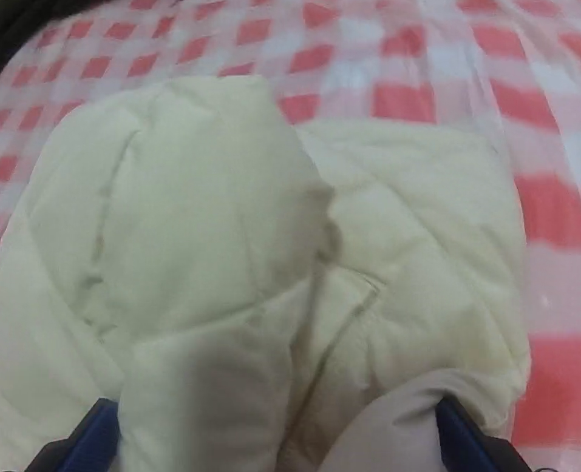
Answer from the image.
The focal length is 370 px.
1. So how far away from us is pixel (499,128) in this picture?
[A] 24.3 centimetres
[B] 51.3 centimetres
[A] 24.3 centimetres
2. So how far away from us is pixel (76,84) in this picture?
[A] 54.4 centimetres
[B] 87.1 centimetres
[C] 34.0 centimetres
[A] 54.4 centimetres
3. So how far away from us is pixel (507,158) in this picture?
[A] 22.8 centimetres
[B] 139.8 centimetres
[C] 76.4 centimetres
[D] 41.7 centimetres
[A] 22.8 centimetres
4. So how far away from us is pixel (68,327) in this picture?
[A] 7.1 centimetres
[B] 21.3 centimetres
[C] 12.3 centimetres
[C] 12.3 centimetres
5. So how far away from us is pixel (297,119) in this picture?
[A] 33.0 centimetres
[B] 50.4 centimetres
[A] 33.0 centimetres
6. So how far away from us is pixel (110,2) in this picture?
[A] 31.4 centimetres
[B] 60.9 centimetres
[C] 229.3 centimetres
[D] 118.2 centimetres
[B] 60.9 centimetres
